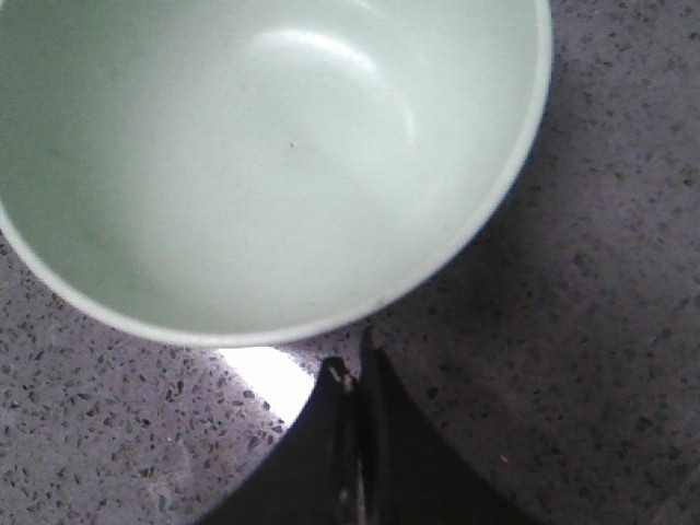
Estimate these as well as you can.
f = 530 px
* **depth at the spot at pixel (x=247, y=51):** 170 millimeters
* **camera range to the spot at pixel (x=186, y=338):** 103 millimeters
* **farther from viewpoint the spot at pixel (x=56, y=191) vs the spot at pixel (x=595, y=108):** The spot at pixel (x=595, y=108)
